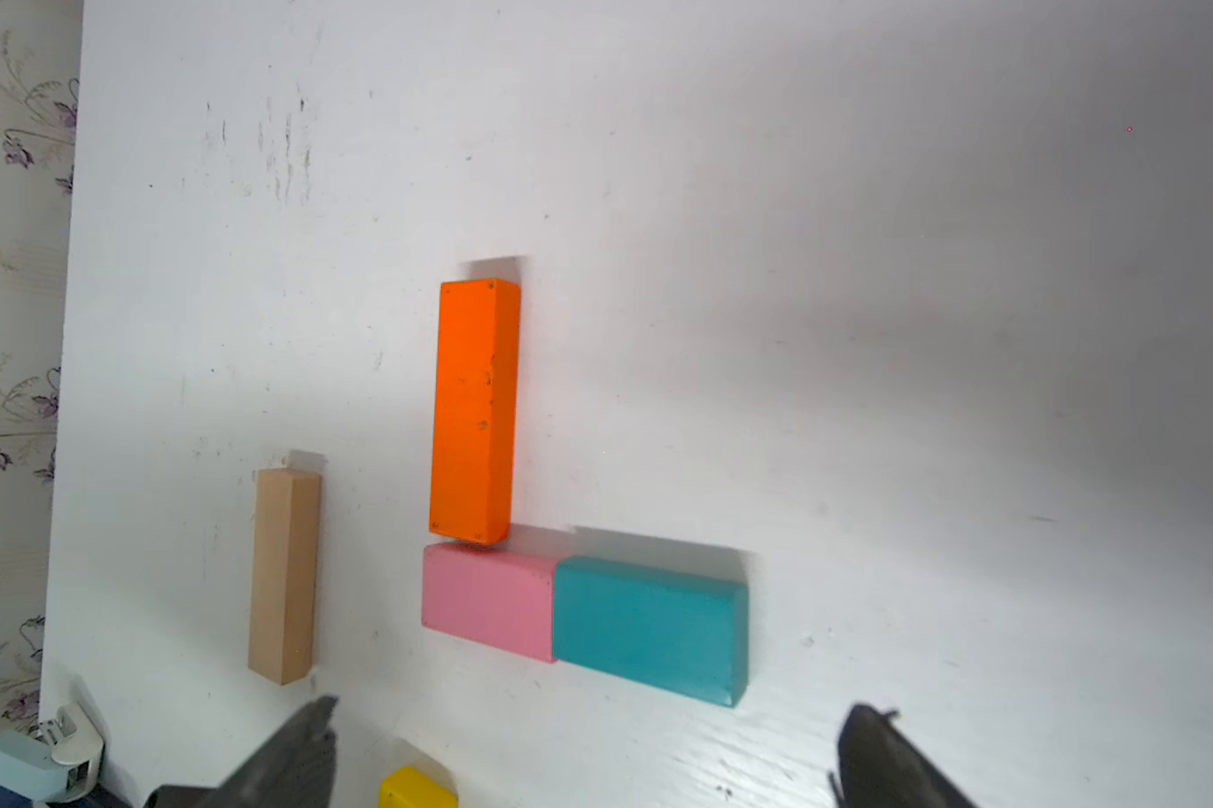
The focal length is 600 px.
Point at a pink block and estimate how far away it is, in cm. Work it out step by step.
Pixel: (487, 601)
Opposite edges: (484, 644), (495, 548)
Apparent span = √((495 - 484)² + (644 - 548)²) = 97 px
True span ≈ 3.0 cm
Depth = focal length × true span / apparent span = 600 × 3.0 / 97 = 18.6 cm
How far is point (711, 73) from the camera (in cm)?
17.7
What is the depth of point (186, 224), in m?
0.344
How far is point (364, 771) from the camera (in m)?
0.245
